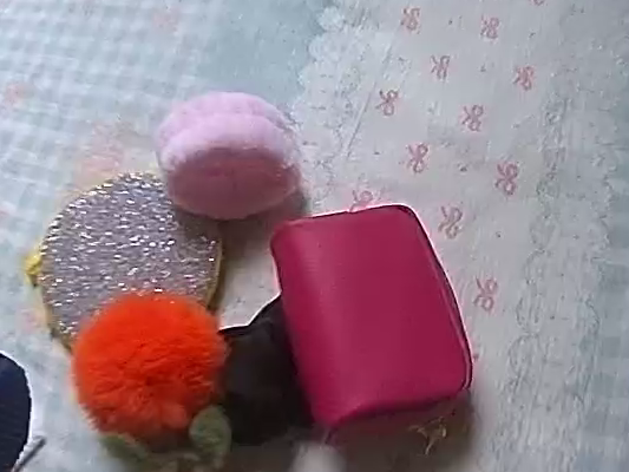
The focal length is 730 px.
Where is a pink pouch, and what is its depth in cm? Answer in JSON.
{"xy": [381, 348], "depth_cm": 28.7}
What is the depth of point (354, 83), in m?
0.407
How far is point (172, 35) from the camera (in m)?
0.457
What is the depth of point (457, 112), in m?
0.383
